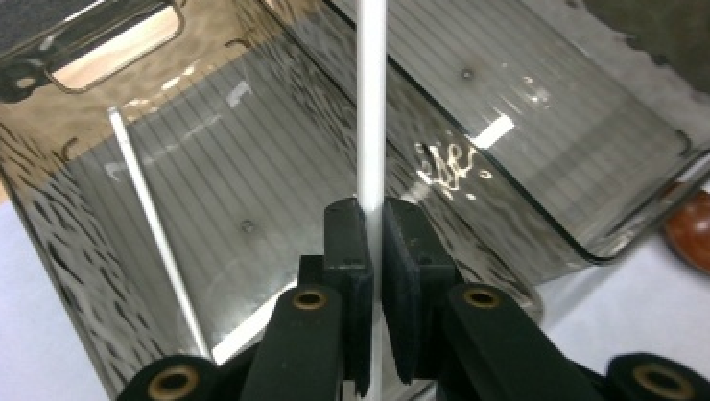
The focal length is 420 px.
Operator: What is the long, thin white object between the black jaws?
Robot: A white stick
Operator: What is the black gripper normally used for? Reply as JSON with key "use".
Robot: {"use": "grasping and holding objects"}
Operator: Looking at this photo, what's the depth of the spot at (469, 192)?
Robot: The spot at (469, 192) sits about 21.9 centimeters away.
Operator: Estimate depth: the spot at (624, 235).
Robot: 18.9 centimeters from the camera.
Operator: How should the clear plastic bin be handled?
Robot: Hold it gently by its rim or handle and avoid squeezing or dropping it, as the plastic could crack.
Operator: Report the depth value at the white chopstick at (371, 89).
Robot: 9.1 centimeters from the camera.
